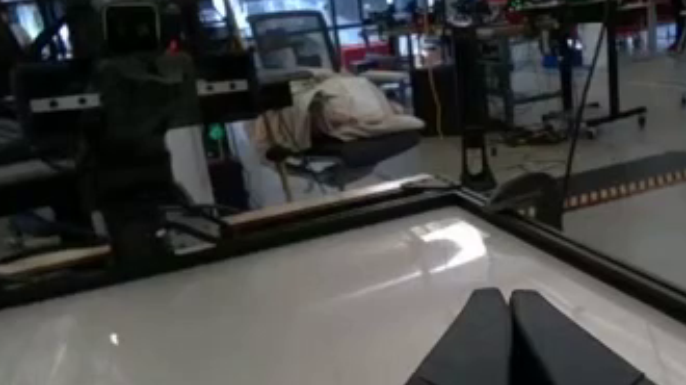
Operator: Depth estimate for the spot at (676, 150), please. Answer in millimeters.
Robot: around 3682 millimeters
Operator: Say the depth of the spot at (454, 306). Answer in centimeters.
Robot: around 55.3 centimeters
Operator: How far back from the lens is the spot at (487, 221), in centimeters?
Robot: around 74.4 centimeters
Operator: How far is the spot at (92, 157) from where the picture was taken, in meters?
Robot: around 0.705 meters
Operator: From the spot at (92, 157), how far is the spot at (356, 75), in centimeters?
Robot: around 234.2 centimeters
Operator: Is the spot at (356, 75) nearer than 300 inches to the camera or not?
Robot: yep
